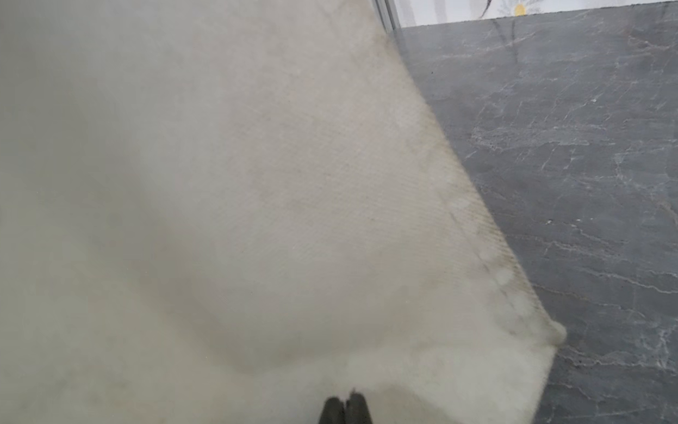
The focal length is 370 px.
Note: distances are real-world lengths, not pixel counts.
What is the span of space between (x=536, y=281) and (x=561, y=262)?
0.059 ft

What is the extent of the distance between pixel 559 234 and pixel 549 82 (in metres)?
0.194

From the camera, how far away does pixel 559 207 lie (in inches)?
9.08

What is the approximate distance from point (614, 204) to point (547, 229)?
0.128 feet

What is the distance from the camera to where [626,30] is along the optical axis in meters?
0.357

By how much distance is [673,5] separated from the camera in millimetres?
357

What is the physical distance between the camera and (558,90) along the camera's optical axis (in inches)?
12.90

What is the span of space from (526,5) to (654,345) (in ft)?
1.753

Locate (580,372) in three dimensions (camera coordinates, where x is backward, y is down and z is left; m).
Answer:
(-0.158, 0.065, -0.105)

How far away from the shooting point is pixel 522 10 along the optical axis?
1.756 ft

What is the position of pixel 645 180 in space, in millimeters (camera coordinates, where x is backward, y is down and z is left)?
(-218, -17, -183)

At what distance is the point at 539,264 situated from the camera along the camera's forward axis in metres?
0.206

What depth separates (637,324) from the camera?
16.3 centimetres

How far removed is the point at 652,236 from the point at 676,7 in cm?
30.1

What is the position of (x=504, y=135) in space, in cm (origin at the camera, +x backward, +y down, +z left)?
(-30.9, -6.0, -14.0)

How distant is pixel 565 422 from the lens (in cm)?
14.8

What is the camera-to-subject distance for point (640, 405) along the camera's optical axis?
0.465 ft
